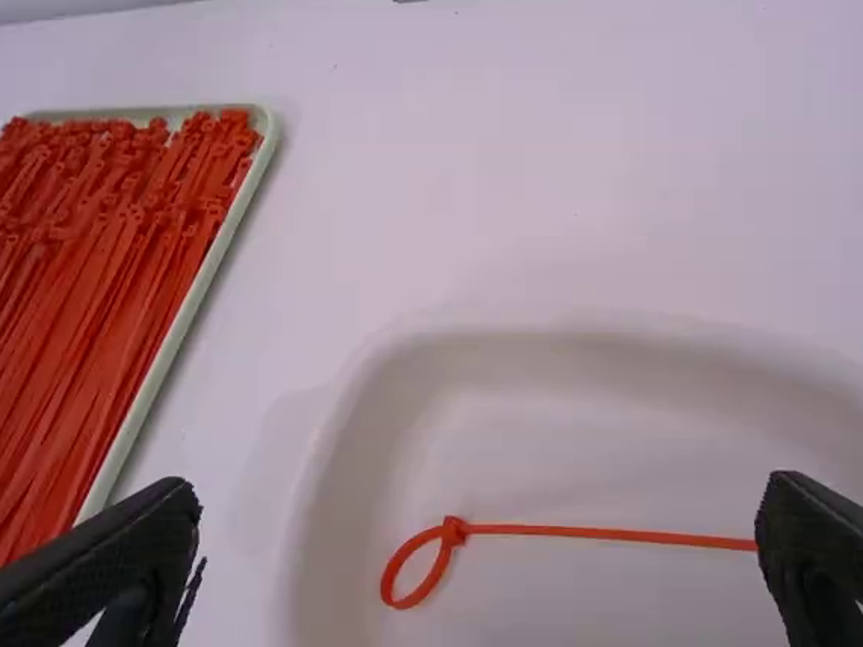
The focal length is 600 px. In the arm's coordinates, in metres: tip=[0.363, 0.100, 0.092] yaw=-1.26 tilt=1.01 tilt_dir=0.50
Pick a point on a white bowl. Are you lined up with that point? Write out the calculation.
White bowl: pixel (342, 421)
Going straight down, the gripper lands at: (593, 574)
Gap right in the image ≈ -0.079 m
Gap up in the image ≈ 0.051 m
Image right, in the arm's axes = (cos(yaw), sin(yaw)) = (cos(-1.26), sin(-1.26)) = (0.306, -0.952)
Image up, in the arm's axes = (-sin(yaw), cos(yaw)) = (0.952, 0.306)
Move = gap right × image right + gap up × image up = -0.079 × (0.306, -0.952) + 0.051 × (0.952, 0.306) = (0.024, 0.091) m
New position = tip + move = (0.363, 0.100) + (0.024, 0.091) = (0.387, 0.191) m
Distance to move = √(0.024² + 0.091²) = 0.094 m
Lined up (within 0.02 m)? 0.094 ≥ 0.02, so no
